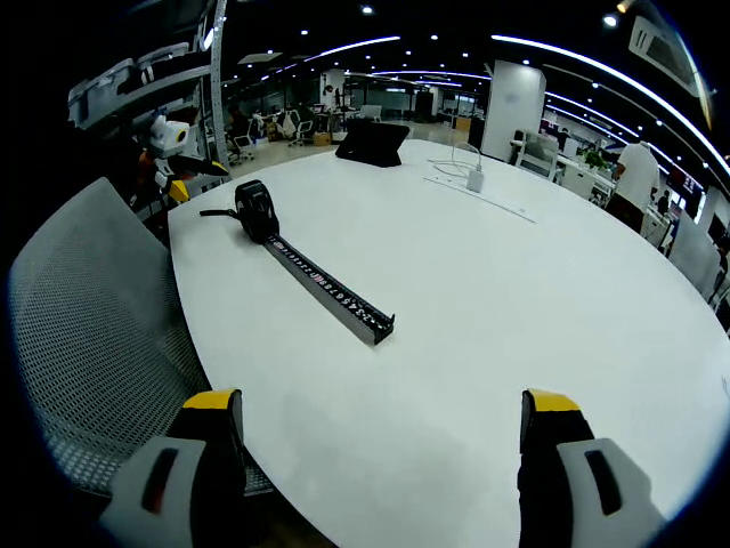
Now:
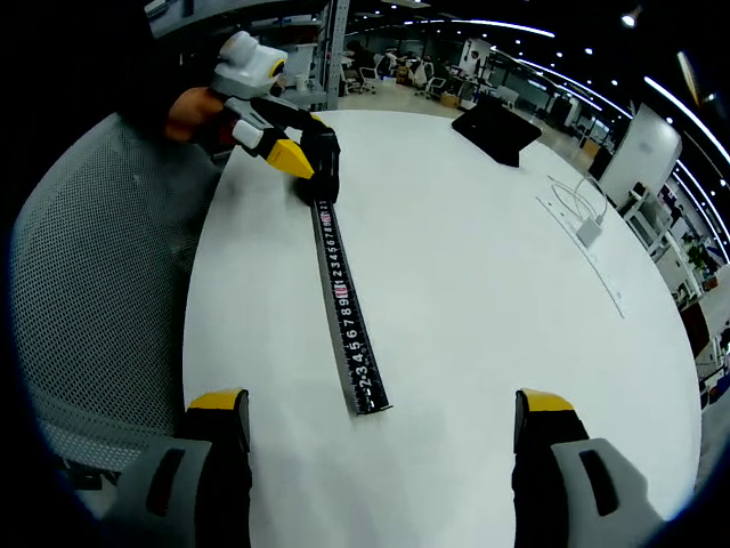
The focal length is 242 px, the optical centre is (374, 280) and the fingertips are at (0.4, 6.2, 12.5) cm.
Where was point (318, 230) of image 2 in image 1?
[278, 252]
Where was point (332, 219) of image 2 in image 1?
[284, 244]
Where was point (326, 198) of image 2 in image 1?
[271, 233]
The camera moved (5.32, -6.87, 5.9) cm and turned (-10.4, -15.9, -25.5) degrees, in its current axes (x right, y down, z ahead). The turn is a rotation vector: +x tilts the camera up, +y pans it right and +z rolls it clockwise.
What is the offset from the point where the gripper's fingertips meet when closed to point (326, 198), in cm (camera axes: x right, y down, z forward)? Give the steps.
In image 1: (271, 233)
Lens distortion: too large to triangulate
Depth: about 27.2 cm
Right of the camera: about -5.7 cm
Down from the camera: about -9.7 cm
From the fingertips = (right, down, depth) - fingertips = (-5.7, -9.7, 27.2) - (0.4, 6.2, 12.5) = (-6.1, -15.9, 14.7) cm
Would closing now pinch that exact spot? no
